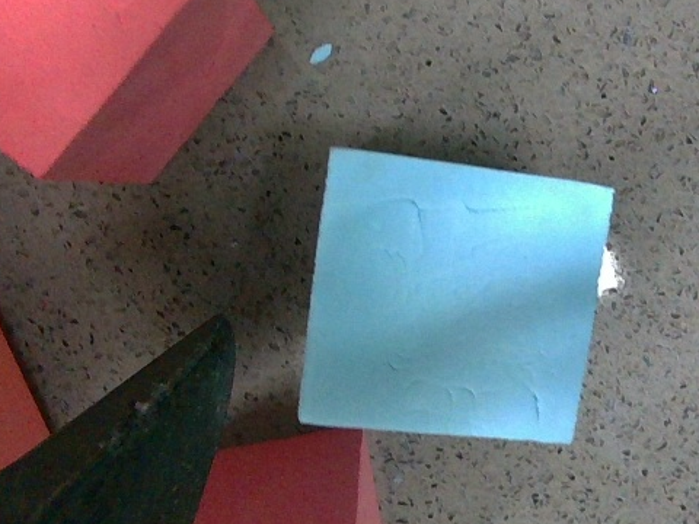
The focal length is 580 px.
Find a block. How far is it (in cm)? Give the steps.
Location: (455, 299)
Opposite edges: (313, 283), (591, 324)
Size in pixels = √((591 - 313)² + (324 - 283)²) = 281 px
Real size ≈ 5.9 cm
Depth = focal length × real size / size in pixels = 580 × 5.9 / 281 = 12.2 cm
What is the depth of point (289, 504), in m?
0.14
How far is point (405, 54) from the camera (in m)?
0.17
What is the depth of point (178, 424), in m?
0.08
